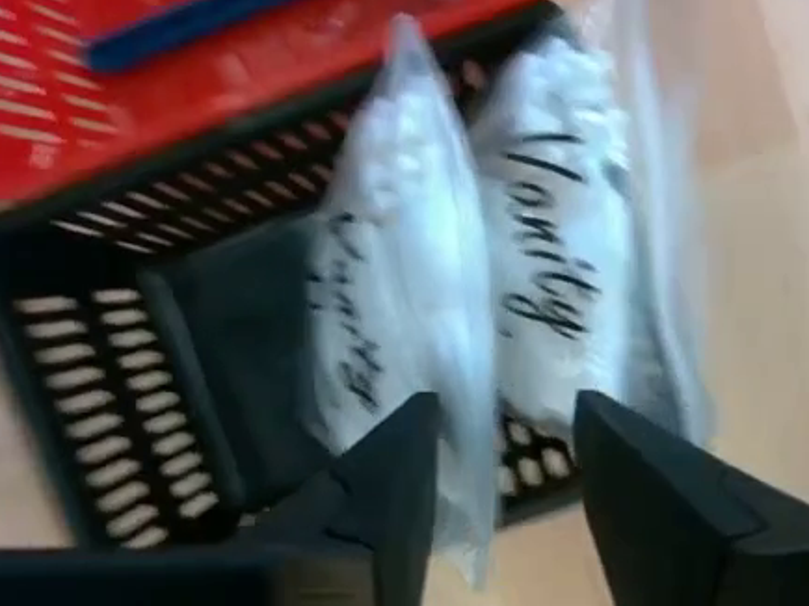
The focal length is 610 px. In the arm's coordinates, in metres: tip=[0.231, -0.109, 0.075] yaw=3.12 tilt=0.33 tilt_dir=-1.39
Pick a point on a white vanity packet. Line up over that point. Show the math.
White vanity packet: at (482, 287)
Going straight down, the gripper lands at: (516, 411)
Gap right in the picture ≈ -0.007 m
Gap up in the picture ≈ 0.026 m
Picture right, in the arm's axes = (cos(yaw), sin(yaw)) = (cos(3.12), sin(3.12)) = (-1.000, 0.022)
Picture up, in the arm's axes = (-sin(yaw), cos(yaw)) = (-0.022, -1.000)
Move = gap right * picture right + gap up * picture up = -0.007 * (-1.000, 0.022) + 0.026 * (-0.022, -1.000) = (0.006, -0.026) m
Goal = tip + move = (0.231, -0.109) + (0.006, -0.026) = (0.237, -0.135) m
Distance to move = sqrt(0.006^2 + (-0.026)^2) = 0.027 m
Lined up before moving (within 0.02 m)? 0.027 >= 0.02, so no
